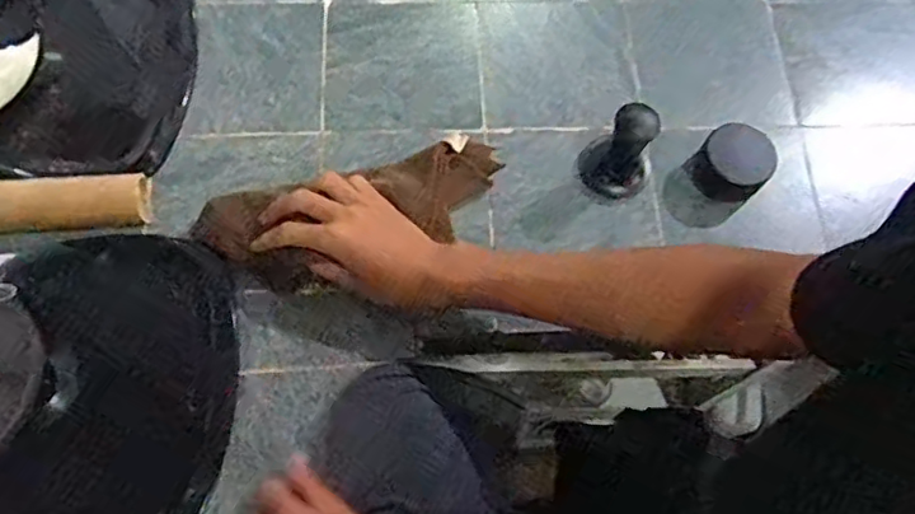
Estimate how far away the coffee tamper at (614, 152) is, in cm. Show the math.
Opposite edges: (659, 115), (592, 192)
True size: about 8.7 cm
Size in pixels = sqrt((659 - 592)^2 + (192 - 115)^2) = 102 px
Focal length: about 720 px
Distance = focal length * true size / size in pixels = 720 * 8.7 / 102 = 61.4 cm
